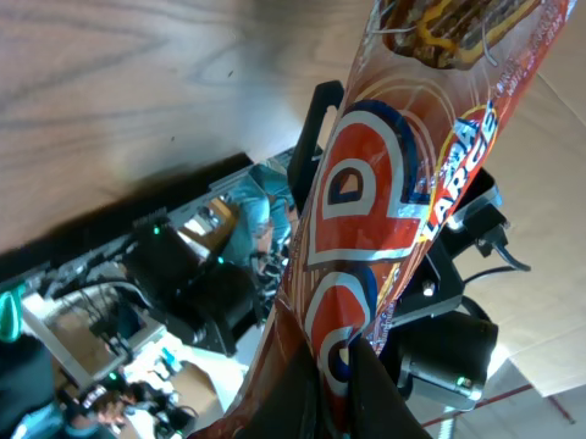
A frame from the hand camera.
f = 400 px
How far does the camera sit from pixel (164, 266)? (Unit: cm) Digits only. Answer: 40.5
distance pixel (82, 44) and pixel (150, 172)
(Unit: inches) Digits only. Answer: 8.0
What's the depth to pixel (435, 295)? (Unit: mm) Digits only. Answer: 189
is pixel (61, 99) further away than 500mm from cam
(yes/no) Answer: no
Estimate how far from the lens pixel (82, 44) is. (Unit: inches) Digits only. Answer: 8.0
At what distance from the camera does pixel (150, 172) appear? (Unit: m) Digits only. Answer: 0.400
